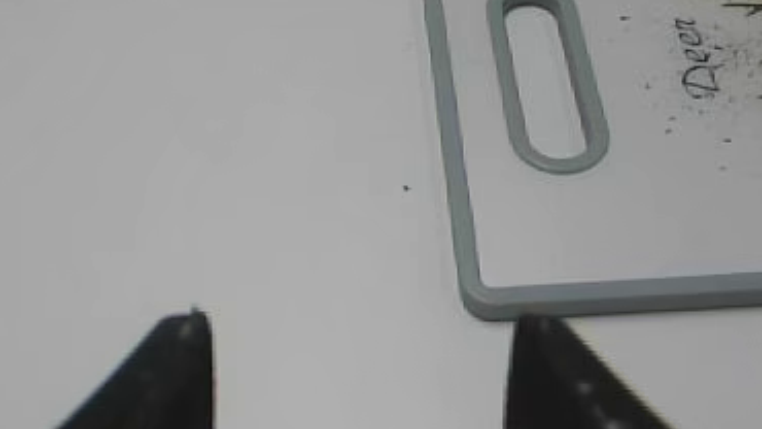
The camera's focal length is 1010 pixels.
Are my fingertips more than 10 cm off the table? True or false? True.
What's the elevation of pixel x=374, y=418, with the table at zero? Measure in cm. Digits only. 0.0
